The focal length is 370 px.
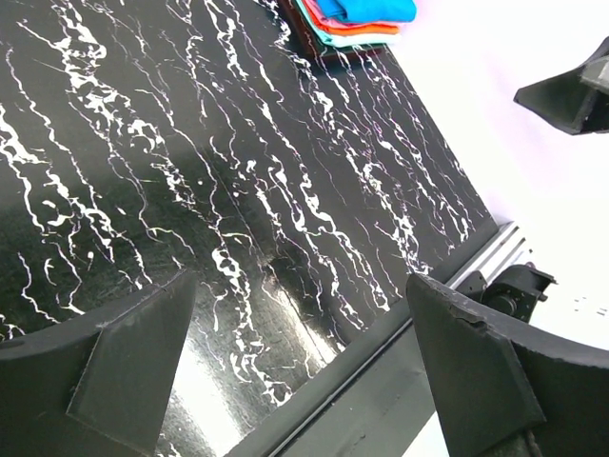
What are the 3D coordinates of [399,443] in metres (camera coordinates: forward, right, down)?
(0.502, 0.127, 0.288)

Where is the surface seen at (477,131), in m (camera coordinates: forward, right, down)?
(0.797, 0.370, -0.217)

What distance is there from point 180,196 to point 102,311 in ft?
1.26

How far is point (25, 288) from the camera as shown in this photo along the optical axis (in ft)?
1.16

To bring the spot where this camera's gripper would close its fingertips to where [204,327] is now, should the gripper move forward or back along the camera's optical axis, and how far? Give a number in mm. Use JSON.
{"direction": "forward", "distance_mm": 277}

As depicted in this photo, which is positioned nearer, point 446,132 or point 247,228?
point 247,228

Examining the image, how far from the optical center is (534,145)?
0.73 m

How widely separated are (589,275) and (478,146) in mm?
356

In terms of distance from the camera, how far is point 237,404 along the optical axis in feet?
1.37

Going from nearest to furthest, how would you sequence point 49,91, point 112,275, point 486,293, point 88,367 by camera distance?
point 88,367
point 112,275
point 49,91
point 486,293

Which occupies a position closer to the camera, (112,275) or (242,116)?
(112,275)

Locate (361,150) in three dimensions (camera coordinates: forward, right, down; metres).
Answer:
(0.649, 0.096, -0.142)

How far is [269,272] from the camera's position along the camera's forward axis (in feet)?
1.61

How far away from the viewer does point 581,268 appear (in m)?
0.77

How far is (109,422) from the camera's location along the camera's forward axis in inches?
3.41

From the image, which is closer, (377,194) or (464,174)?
(377,194)

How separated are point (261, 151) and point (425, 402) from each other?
442 millimetres

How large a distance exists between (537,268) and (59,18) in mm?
963

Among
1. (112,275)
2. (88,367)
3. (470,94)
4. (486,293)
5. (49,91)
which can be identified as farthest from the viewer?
(470,94)

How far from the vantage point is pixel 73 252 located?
15.14 inches

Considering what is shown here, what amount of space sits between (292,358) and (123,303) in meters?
0.39

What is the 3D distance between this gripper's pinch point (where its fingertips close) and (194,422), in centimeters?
32.5

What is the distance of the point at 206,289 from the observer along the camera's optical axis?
44.1 centimetres

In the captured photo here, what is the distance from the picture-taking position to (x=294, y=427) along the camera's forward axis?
445mm

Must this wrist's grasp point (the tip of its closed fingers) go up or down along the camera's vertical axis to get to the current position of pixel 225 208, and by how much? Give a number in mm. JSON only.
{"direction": "up", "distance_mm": 51}

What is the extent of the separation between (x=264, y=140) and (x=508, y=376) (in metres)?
0.51

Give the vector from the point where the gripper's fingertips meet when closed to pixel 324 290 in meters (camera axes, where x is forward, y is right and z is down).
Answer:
(0.373, 0.027, 0.063)
